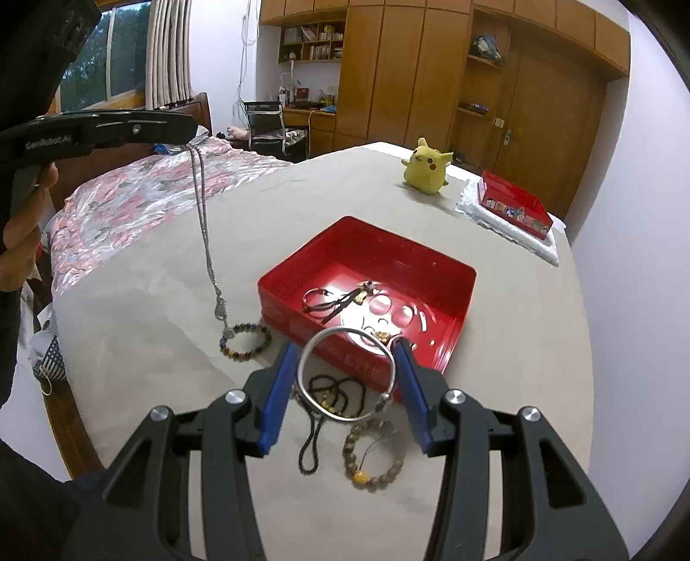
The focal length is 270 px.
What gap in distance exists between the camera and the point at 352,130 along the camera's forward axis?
223.5 centimetres

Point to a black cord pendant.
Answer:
(345,302)

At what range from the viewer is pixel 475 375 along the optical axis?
1.077ft

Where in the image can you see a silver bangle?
(345,375)

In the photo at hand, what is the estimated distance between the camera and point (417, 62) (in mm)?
1526

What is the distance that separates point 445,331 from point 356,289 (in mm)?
154

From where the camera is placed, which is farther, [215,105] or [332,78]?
[332,78]

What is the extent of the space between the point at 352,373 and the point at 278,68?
374.3cm

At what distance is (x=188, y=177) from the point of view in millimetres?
1535

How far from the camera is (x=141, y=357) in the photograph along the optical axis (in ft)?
0.924

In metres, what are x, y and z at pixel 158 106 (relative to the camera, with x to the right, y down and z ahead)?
(-1.747, -1.642, 1.573)

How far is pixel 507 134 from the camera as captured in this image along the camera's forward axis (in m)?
1.923

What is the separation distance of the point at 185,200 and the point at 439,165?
1.388 meters

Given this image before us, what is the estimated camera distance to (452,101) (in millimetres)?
1591

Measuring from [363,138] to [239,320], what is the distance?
7.748 feet

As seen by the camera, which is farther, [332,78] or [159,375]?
[332,78]

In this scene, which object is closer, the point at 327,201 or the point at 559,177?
the point at 327,201

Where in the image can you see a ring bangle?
(315,297)

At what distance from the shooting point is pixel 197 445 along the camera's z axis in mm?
62

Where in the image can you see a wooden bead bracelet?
[373, 453]

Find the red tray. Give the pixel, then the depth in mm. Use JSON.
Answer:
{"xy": [452, 276], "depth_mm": 415}

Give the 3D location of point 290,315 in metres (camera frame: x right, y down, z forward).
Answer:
(-0.067, 0.039, 0.312)

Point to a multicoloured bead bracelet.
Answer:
(246,343)
